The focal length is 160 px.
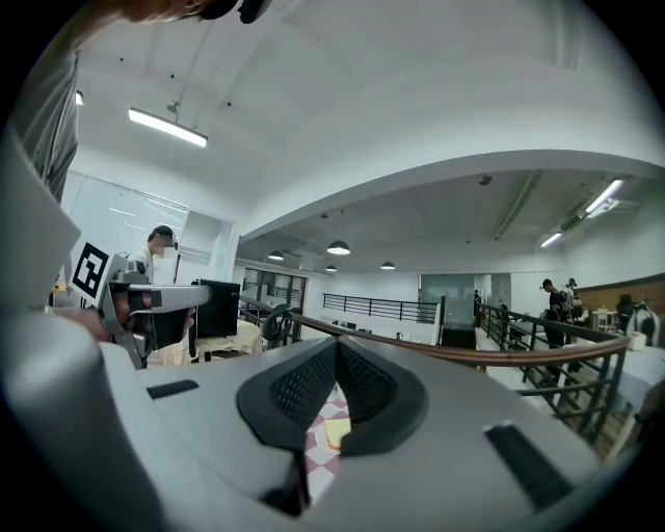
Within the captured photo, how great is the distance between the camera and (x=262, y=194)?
2707 mm

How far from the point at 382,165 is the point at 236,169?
124.93 inches

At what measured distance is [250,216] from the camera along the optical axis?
282.3 cm

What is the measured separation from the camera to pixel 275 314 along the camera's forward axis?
2.350ft

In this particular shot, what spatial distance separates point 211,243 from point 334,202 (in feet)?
9.84

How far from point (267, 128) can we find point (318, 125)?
2.962 ft

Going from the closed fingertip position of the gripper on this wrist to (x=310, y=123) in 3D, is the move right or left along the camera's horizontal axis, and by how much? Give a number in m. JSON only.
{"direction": "left", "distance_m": 0.404}

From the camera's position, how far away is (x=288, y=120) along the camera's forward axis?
191.9 centimetres

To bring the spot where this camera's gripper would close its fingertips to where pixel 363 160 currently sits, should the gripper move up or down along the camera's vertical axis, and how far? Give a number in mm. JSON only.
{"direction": "up", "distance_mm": 969}

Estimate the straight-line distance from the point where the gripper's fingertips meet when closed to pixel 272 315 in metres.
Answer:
0.70

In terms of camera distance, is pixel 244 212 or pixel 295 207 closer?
pixel 295 207

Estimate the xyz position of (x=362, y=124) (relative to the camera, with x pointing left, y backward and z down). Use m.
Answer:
(-0.282, -1.364, -1.504)

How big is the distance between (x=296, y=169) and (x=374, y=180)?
4.635 ft

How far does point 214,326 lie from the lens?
107.6 centimetres

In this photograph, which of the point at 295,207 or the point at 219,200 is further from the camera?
the point at 219,200

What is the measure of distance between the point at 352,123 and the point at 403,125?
0.73 metres

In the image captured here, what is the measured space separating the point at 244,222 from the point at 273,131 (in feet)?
6.09

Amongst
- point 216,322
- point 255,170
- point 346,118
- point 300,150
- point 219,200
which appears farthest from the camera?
point 255,170

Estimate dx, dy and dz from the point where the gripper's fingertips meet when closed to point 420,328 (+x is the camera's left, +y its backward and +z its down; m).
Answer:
(-3.389, -5.481, 2.623)

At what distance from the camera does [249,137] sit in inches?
85.90

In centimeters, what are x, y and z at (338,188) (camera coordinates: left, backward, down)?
(-1.9, -137.3, -68.6)

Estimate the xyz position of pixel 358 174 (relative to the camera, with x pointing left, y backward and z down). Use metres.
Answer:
(-0.198, -1.249, -0.769)

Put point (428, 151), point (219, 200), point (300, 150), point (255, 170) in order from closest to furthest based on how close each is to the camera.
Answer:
1. point (428, 151)
2. point (300, 150)
3. point (219, 200)
4. point (255, 170)

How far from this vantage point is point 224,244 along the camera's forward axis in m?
2.85

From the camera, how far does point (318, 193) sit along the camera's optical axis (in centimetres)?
154.9

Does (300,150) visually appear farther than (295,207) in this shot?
Yes

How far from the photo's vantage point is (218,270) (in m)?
2.80
